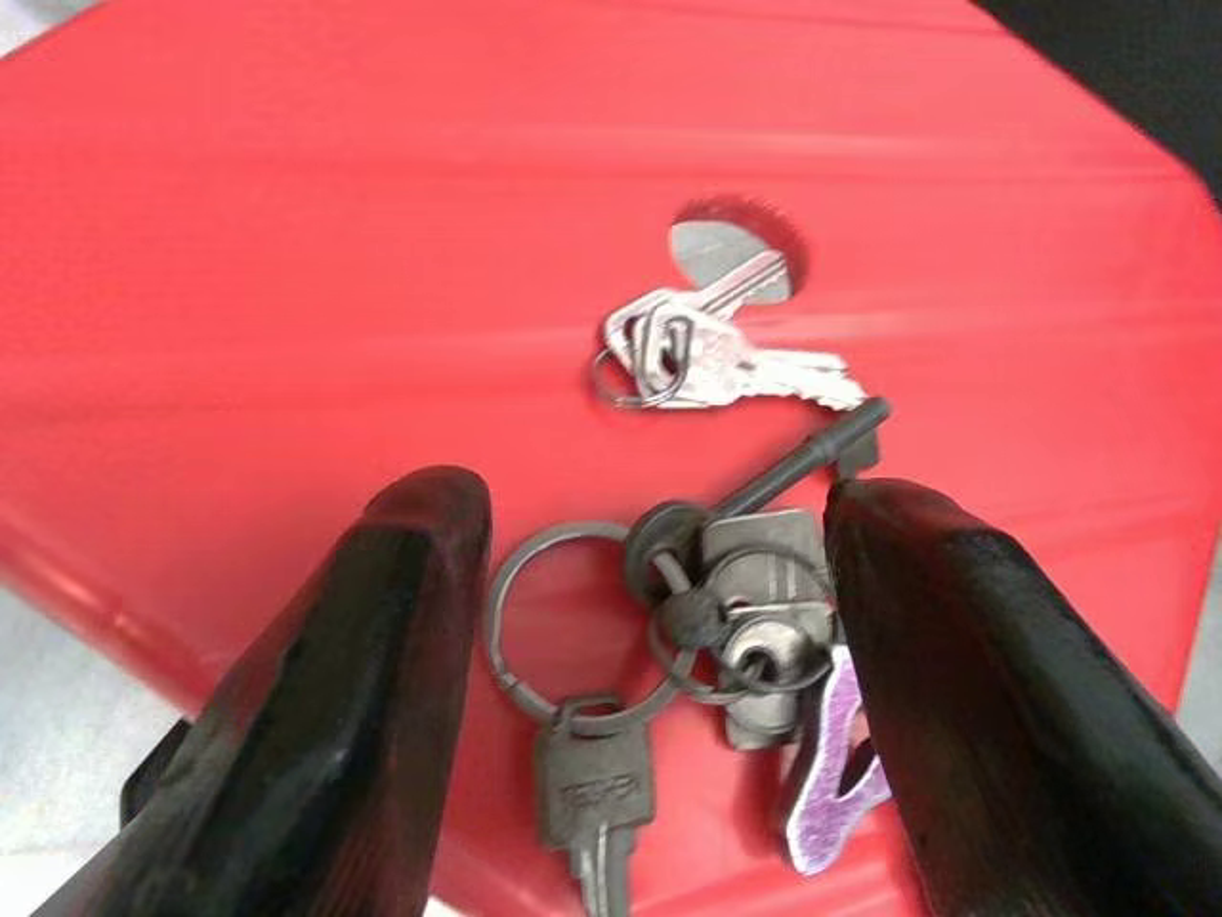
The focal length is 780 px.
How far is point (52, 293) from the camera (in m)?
0.125
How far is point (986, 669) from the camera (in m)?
0.063
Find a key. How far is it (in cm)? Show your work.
Pixel: (592, 782)
Endpoints: (539, 811), (654, 804)
Size in pixels = sqrt((654 - 539)^2 + (811 - 804)^2) = 115 px
Physical size: about 1.7 cm
Distance = focal length * physical size / size in pixels = 780 * 1.7 / 115 = 11.5 cm
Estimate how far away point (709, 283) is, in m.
0.165
